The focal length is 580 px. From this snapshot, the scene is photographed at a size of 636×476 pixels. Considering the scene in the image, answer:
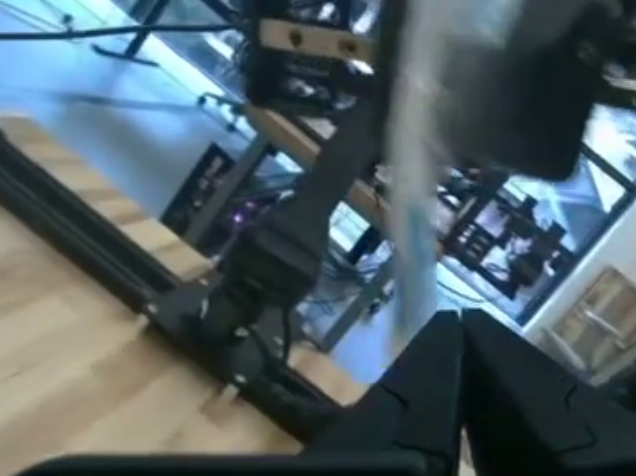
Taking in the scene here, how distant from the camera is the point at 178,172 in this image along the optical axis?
331.3 cm

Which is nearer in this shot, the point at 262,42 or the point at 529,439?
the point at 529,439

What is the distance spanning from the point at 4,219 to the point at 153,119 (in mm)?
3365

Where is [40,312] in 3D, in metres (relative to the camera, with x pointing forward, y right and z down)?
(0.526, -0.227, 0.061)

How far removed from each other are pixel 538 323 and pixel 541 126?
13.757 ft

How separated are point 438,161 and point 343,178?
0.437 metres

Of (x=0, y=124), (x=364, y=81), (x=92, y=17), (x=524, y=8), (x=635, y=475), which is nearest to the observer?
(x=635, y=475)

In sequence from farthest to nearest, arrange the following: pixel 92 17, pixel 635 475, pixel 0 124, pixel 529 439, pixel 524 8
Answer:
pixel 92 17 > pixel 0 124 > pixel 524 8 > pixel 529 439 > pixel 635 475

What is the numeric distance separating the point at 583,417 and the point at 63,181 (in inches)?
29.61

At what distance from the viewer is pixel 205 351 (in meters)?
0.579

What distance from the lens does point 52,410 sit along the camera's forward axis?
0.448 metres

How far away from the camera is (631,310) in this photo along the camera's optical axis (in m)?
3.744

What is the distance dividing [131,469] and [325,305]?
258.4 centimetres

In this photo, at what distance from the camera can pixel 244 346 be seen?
598 mm

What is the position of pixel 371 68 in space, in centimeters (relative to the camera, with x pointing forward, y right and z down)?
(20.4, 1.9, -6.0)

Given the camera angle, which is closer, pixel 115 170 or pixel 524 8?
pixel 524 8

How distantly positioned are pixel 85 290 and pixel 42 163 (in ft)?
0.777

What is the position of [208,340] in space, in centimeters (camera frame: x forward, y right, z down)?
(58.4, -10.2, 9.9)

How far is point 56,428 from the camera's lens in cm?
43.7

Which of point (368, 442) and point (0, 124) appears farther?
point (0, 124)

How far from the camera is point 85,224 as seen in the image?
25.73 inches

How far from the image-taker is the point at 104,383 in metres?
0.499

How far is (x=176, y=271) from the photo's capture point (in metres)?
0.714
